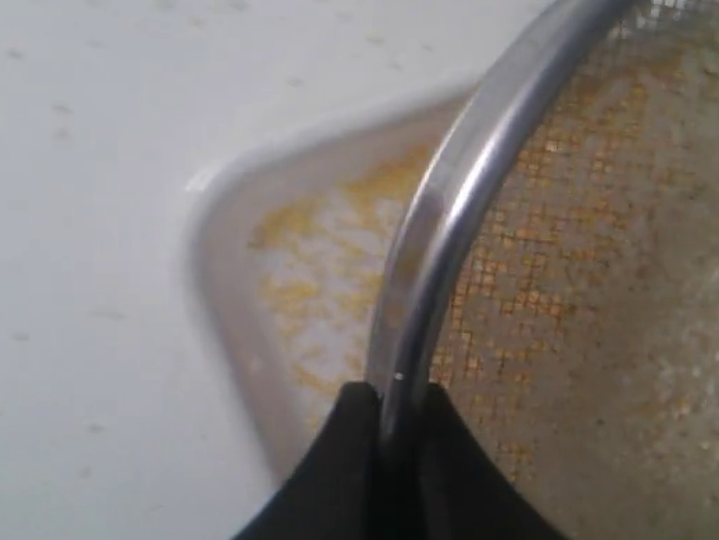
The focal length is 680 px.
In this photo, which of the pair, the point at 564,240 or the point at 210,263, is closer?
the point at 564,240

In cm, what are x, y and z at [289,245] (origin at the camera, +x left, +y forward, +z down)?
(1.8, 17.6, -0.6)

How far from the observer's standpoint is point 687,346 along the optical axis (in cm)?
13.6

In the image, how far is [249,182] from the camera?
170mm

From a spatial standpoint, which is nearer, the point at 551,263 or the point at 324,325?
the point at 551,263

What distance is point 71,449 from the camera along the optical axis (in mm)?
178

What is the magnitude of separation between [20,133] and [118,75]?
26mm

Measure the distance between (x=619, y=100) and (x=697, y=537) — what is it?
0.297 ft

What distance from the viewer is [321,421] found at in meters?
0.191

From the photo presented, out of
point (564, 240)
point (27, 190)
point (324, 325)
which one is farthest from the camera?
point (324, 325)

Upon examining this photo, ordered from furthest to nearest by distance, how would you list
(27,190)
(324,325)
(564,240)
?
(324,325)
(27,190)
(564,240)

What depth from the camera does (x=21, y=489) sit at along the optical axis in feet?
0.580

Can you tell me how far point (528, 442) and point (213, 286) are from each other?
8.6 cm

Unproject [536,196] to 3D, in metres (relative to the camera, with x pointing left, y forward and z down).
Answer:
(-0.033, 0.126, -0.014)

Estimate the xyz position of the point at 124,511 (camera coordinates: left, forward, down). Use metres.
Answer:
(0.061, 0.185, 0.063)

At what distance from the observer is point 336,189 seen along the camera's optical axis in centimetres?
17.5

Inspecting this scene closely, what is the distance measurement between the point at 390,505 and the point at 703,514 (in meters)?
0.082

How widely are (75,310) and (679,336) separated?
0.137 m

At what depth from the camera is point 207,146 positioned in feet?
0.545

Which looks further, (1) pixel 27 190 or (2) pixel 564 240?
(1) pixel 27 190

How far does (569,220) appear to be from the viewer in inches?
5.05

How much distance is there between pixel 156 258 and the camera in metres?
0.170

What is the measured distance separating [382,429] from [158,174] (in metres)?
0.096
